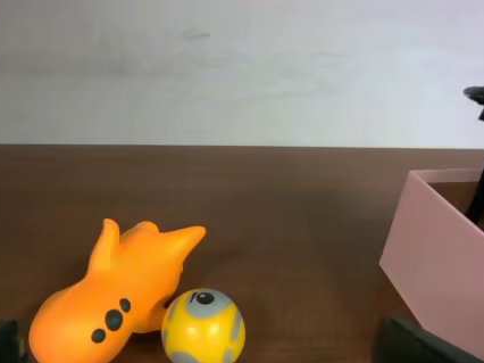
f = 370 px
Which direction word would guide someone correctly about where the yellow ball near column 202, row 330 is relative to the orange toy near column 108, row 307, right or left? Right
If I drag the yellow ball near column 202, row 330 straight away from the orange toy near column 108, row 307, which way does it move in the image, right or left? Right
